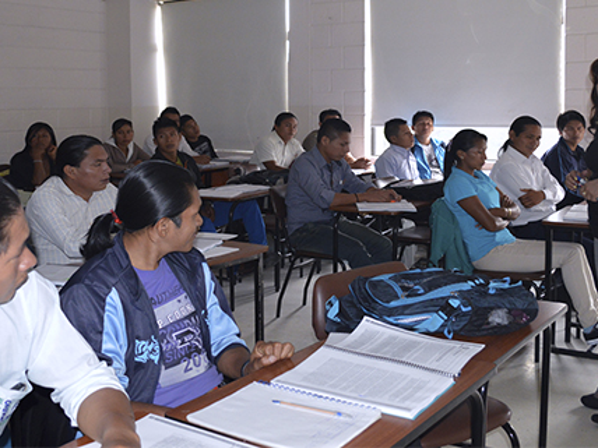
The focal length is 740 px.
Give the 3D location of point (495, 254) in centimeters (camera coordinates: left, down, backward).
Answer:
(-92, 14, -350)

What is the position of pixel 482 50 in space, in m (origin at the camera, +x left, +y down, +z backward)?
(-1.60, -1.51, -6.47)

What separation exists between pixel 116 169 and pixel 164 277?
4.85 m

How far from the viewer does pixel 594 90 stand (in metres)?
2.75

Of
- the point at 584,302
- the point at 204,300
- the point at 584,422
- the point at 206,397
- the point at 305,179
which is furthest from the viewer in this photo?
the point at 305,179

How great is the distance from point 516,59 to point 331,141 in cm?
257

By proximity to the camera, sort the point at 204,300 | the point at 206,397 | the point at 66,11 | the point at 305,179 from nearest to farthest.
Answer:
the point at 206,397 < the point at 204,300 < the point at 305,179 < the point at 66,11

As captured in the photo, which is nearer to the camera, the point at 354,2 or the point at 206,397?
the point at 206,397

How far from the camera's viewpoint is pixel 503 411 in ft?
6.48

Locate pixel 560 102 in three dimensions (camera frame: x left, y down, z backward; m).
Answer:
(-2.16, -1.00, -6.16)

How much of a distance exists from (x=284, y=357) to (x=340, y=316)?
33 centimetres

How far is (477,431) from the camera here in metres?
1.71

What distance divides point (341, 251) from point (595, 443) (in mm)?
1858

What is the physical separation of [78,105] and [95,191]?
16.0 feet

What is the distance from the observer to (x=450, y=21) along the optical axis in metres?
6.59

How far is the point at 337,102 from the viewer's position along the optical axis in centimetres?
728

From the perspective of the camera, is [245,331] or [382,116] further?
[382,116]

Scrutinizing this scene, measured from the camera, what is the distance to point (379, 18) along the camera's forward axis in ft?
22.8

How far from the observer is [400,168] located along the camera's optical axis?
19.5ft

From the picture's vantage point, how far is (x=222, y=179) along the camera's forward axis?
6862 millimetres

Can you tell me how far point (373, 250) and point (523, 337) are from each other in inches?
93.3

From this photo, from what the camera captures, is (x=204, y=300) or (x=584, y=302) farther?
(x=584, y=302)

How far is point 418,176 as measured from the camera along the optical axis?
6.20 m
